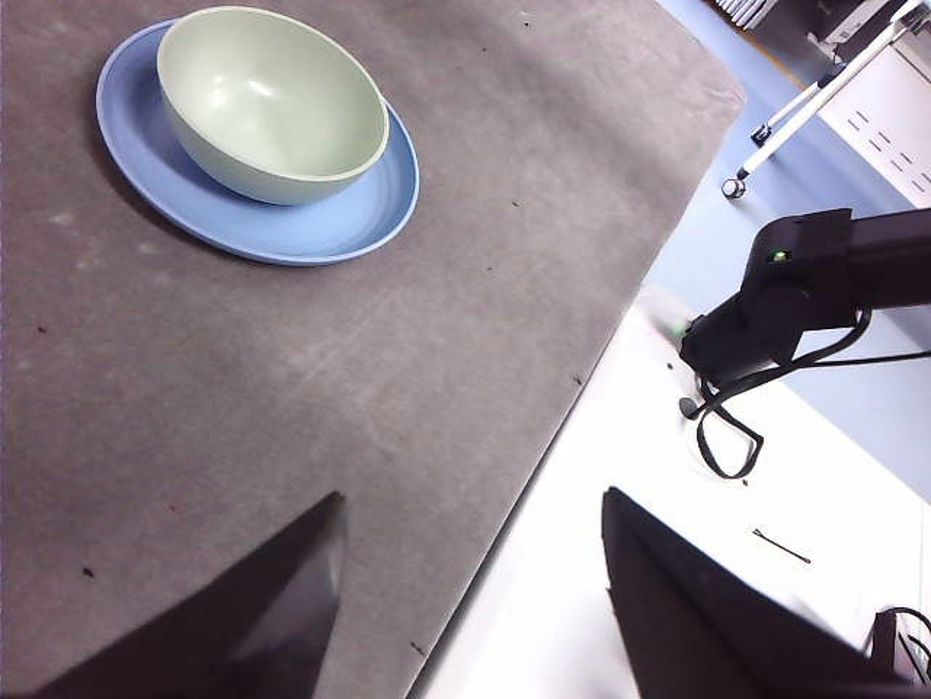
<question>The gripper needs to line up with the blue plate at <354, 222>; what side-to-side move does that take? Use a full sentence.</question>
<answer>The off-center distance of the blue plate at <354, 222> from the gripper centerline is 8.4 centimetres left.</answer>
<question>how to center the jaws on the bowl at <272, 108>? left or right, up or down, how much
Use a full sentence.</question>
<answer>The alignment correction needed for the bowl at <272, 108> in the tool frame is 14.4 centimetres left and 6.7 centimetres up.</answer>
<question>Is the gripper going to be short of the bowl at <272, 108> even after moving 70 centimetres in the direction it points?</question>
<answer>No.</answer>
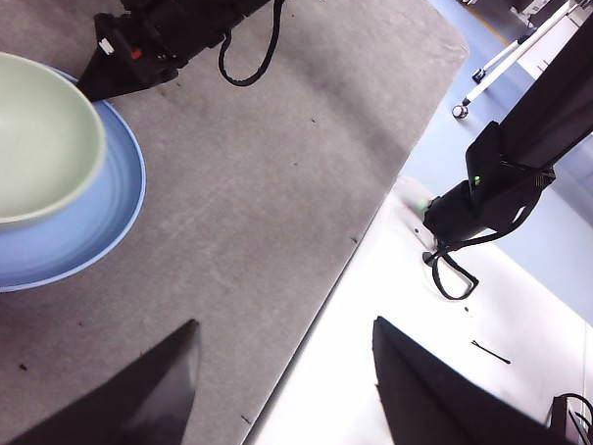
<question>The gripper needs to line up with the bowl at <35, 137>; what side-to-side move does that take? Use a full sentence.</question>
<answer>The off-center distance of the bowl at <35, 137> from the gripper centerline is 19.8 centimetres left.</answer>
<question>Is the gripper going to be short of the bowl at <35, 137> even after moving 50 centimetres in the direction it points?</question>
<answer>No.</answer>
